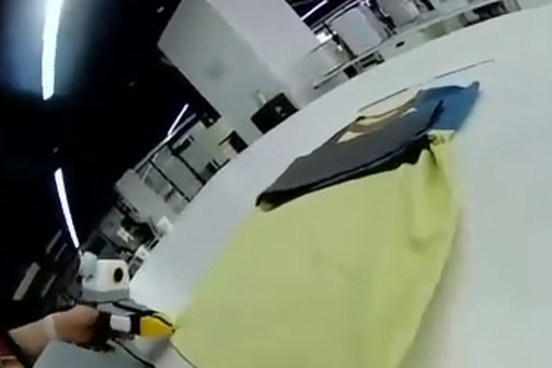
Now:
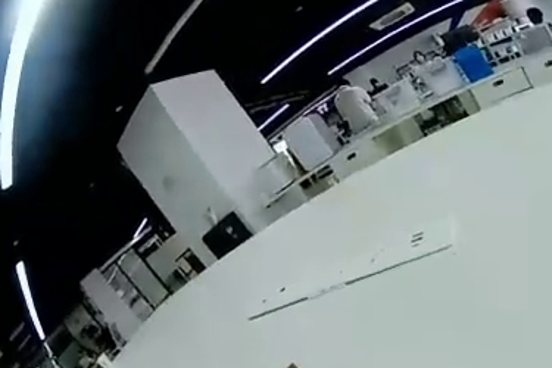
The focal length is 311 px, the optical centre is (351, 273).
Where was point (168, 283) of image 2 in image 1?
[202, 175]
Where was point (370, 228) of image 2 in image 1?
[437, 63]
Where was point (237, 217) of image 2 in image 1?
[286, 97]
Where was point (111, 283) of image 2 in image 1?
[145, 181]
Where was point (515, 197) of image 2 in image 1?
[526, 44]
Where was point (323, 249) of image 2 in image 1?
[401, 78]
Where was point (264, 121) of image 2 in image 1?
[304, 14]
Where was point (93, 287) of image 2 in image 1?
[128, 187]
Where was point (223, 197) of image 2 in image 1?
[272, 80]
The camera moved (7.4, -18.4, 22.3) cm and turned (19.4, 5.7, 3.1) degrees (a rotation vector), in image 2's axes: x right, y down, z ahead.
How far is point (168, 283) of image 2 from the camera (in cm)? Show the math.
In image 1: (202, 175)
Lens distortion: too large to triangulate
Depth by eye ~ 526.3 cm
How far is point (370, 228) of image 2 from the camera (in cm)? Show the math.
In image 1: (437, 63)
Lens distortion: too large to triangulate
Depth by eye ~ 43.7 cm
